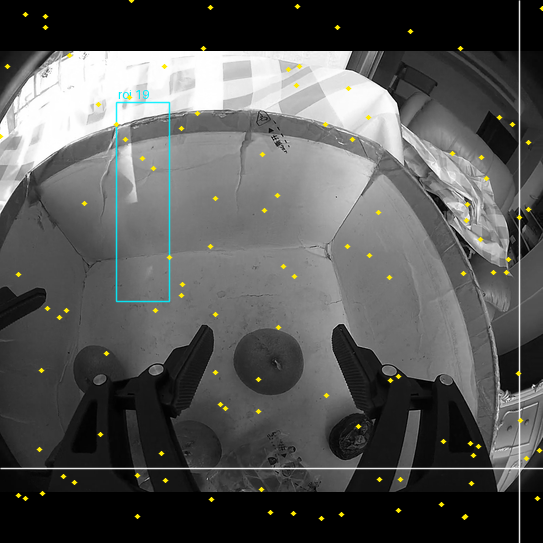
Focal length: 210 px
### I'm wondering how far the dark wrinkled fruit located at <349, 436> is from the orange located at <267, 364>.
85 mm

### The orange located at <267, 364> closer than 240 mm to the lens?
yes

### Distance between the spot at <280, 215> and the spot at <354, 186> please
60 mm

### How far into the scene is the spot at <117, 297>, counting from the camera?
140 mm

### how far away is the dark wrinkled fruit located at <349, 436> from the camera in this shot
108 mm

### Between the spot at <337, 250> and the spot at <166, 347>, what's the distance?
163 mm

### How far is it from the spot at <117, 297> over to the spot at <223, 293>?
95 mm

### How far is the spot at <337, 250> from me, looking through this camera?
182 mm

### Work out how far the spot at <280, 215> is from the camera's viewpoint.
156 mm

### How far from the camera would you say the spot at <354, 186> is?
131 mm

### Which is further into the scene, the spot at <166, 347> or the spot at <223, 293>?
the spot at <223, 293>

